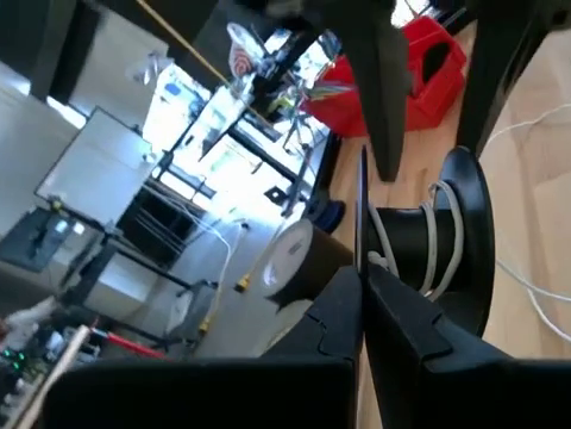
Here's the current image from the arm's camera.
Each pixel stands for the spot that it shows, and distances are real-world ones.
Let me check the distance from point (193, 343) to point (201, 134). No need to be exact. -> Around 65 in.
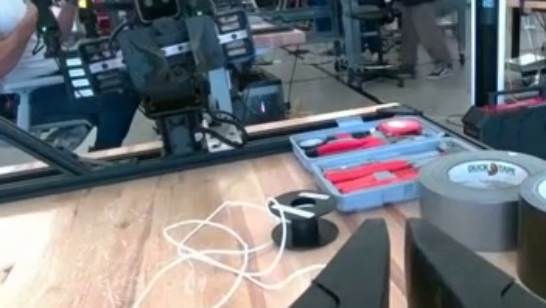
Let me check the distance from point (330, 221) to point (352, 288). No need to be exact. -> Around 18 in.
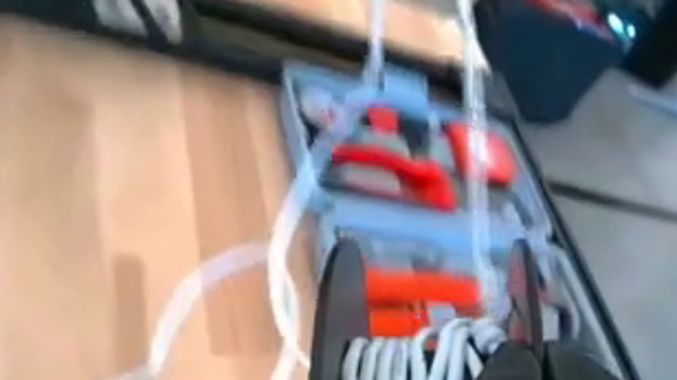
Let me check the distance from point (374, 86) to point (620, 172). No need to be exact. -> Around 90 in.
